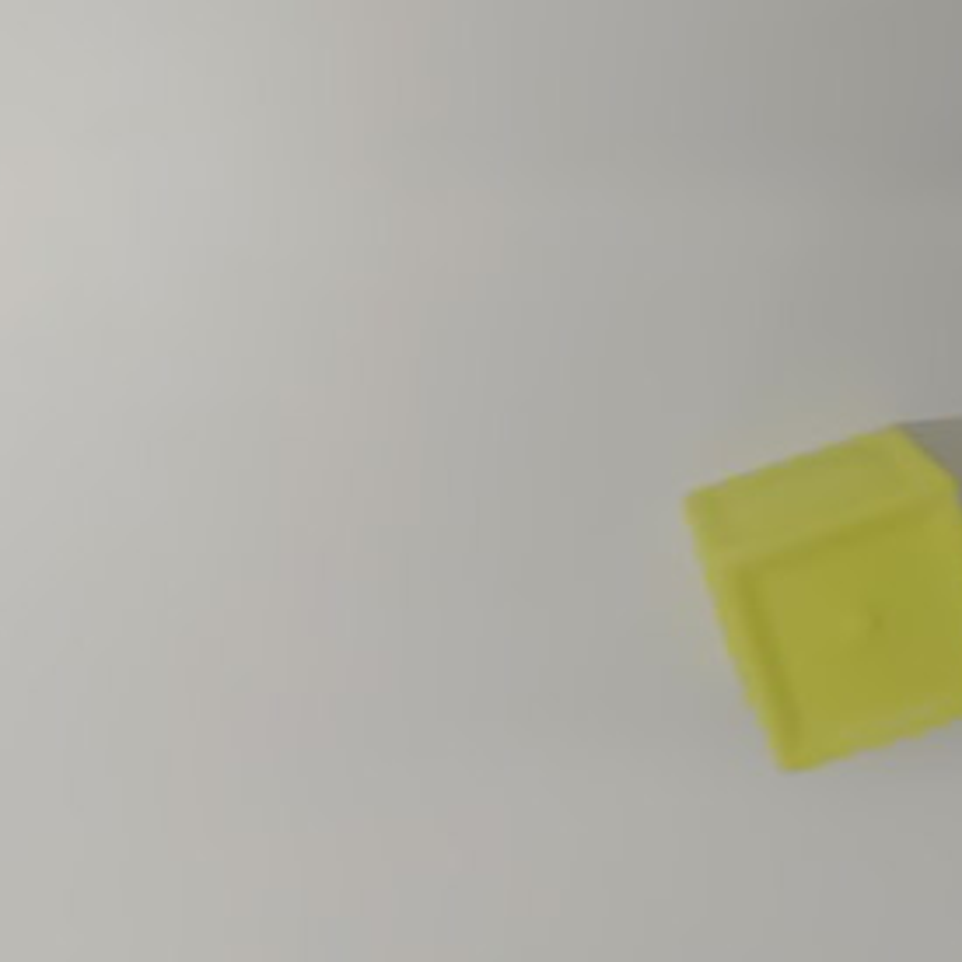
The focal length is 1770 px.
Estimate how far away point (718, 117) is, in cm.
40.1
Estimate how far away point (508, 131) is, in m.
0.40
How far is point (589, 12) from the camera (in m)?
0.40
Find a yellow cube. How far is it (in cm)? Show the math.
Position in the image: (841, 557)
Edges: (806, 454), (897, 737)
Size in the image = √((897 − 806)² + (737 − 454)²) = 297 px
True size ≈ 7.0 cm
Distance from the camera = focal length × true size ÷ size in the image = 1770 × 7.0 ÷ 297 = 41.7 cm
